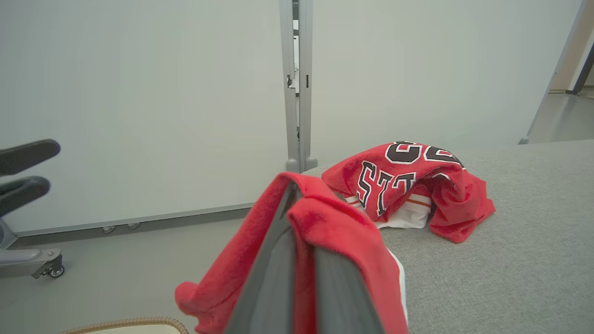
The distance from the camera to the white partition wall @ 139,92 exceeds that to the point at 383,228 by 29 cm.
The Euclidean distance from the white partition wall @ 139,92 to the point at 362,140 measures 68 cm.
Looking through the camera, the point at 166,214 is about 78 cm away.
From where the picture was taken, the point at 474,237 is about 27 cm away.
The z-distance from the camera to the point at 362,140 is 78 cm.
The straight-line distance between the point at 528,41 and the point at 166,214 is 136 cm.
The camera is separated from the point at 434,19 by 64 cm.
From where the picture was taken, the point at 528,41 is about 72 cm away.
